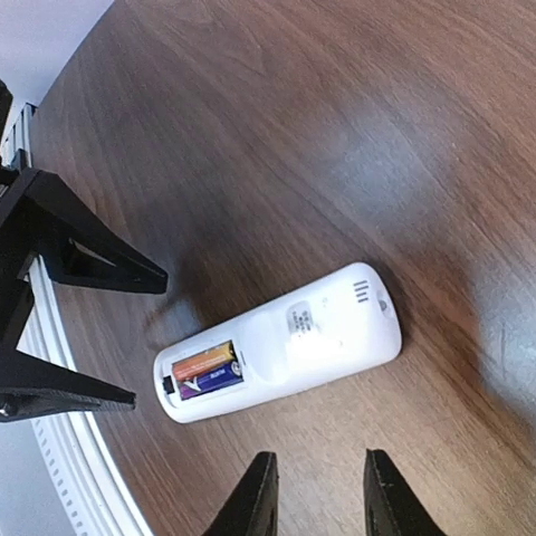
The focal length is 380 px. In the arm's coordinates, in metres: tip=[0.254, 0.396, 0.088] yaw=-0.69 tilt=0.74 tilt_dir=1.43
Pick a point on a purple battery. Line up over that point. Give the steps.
Purple battery: pixel (228, 374)
Where the gripper would land: (393, 416)
Gap right in the picture ~ -0.075 m
Gap up in the picture ~ 0.020 m
Picture right, in the arm's axes = (cos(yaw), sin(yaw)) = (cos(-0.69), sin(-0.69)) = (0.771, -0.637)
Picture up, in the arm's axes = (-sin(yaw), cos(yaw)) = (0.637, 0.771)
Move = gap right * picture right + gap up * picture up = -0.075 * (0.771, -0.637) + 0.020 * (0.637, 0.771) = (-0.045, 0.063) m
Target = tip + move = (0.254, 0.396) + (-0.045, 0.063) = (0.209, 0.459) m
Length of the move = sqrt((-0.045)**2 + 0.063**2) = 0.077 m
Lined up before the move (within 0.02 m)? 0.077 >= 0.02, so no
